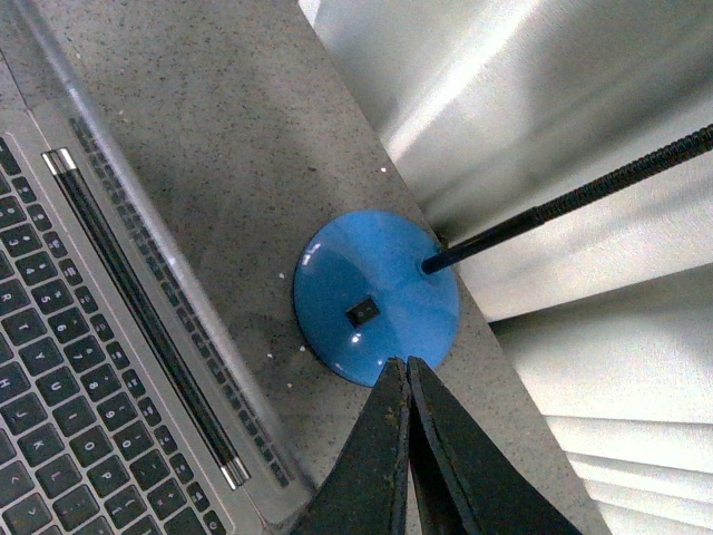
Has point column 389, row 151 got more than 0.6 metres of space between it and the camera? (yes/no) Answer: no
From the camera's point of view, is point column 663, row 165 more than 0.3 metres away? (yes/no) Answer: no
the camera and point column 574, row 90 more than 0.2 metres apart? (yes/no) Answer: yes
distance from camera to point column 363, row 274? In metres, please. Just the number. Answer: 0.330
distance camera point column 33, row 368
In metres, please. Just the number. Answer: 0.241
